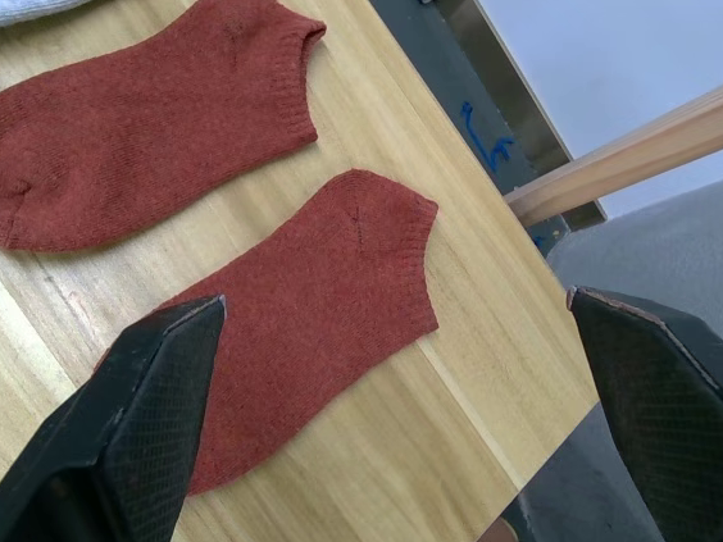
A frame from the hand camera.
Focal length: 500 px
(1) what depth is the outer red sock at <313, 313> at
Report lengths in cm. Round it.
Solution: About 23 centimetres.
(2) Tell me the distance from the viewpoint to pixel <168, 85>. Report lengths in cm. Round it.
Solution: About 23 centimetres.
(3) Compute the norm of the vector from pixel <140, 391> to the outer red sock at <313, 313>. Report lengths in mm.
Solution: About 163 millimetres.
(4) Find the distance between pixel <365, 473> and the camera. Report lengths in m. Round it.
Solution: About 0.22 metres.
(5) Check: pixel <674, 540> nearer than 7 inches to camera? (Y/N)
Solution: Y.
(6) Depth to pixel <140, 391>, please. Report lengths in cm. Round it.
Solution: About 7 centimetres.
